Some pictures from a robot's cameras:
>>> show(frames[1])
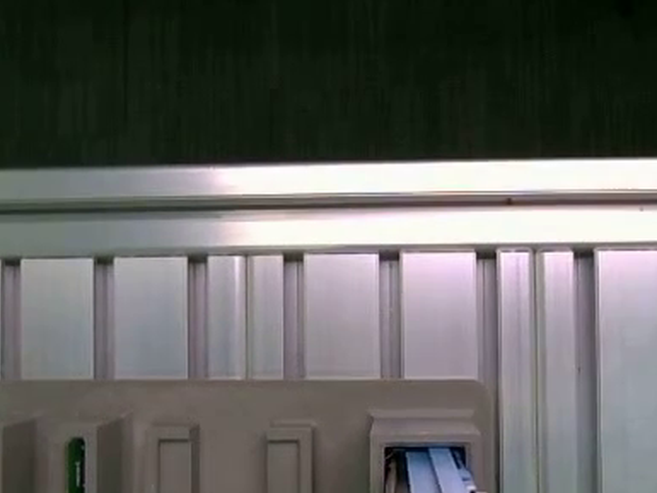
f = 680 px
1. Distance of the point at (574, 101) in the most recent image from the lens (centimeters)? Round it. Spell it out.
one hundred ten centimetres
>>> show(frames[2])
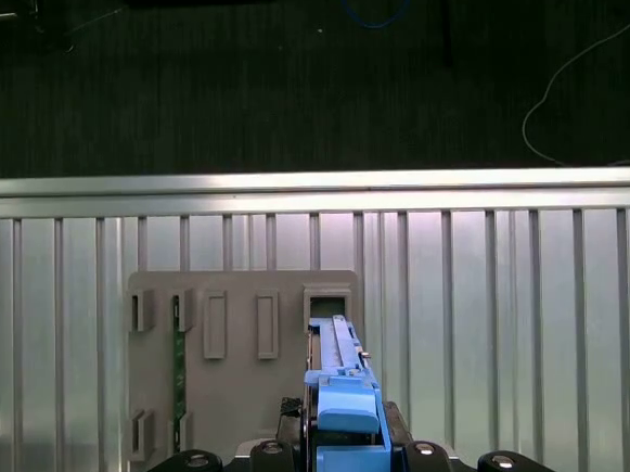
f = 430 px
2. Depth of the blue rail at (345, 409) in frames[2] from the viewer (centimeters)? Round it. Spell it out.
twelve centimetres
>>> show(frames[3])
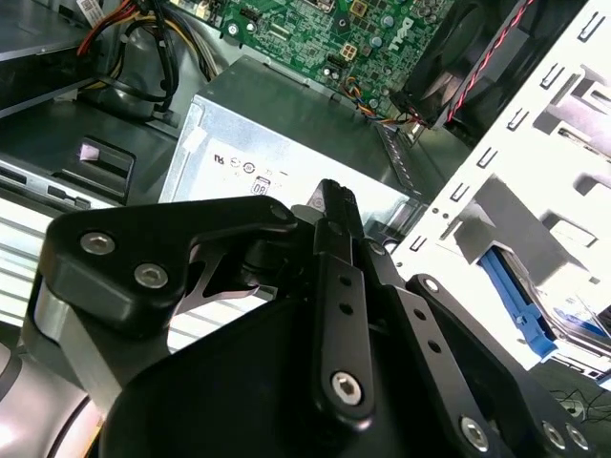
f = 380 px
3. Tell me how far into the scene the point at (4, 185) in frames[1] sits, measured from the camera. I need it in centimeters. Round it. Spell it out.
thirty centimetres
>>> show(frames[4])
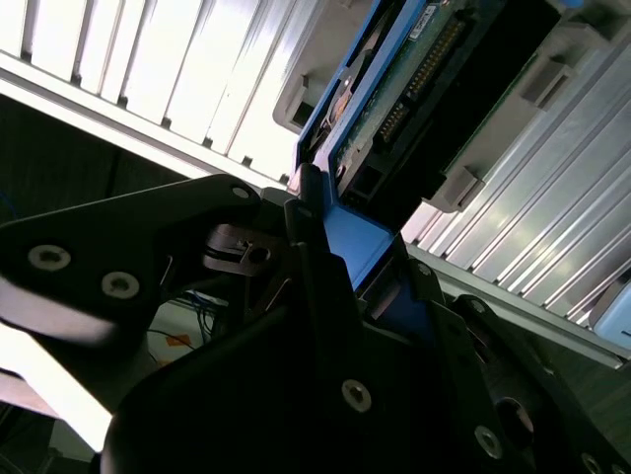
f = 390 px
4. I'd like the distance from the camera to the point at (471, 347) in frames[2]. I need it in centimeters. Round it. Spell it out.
thirty-nine centimetres
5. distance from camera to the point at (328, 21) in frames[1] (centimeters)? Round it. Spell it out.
one hundred sixteen centimetres
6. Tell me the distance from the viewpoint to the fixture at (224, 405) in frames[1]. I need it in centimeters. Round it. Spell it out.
twenty-seven centimetres
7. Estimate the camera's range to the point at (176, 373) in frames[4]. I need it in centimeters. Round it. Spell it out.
six centimetres
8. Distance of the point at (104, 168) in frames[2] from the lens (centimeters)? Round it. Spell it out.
one hundred twenty-four centimetres
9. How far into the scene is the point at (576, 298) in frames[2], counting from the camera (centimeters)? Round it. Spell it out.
thirty-nine centimetres
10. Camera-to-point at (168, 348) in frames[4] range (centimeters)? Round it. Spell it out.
one hundred forty-six centimetres
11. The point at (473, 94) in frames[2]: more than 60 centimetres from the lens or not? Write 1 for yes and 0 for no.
1
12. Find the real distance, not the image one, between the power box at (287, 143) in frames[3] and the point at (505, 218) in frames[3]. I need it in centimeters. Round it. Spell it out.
twenty-four centimetres
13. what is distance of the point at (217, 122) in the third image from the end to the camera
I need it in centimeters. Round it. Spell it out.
one hundred twenty-three centimetres
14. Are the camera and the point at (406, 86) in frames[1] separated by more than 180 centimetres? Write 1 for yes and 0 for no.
0
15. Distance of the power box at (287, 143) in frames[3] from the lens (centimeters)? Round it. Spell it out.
twenty centimetres
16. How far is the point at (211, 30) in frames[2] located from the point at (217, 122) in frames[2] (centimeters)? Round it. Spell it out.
twenty-seven centimetres
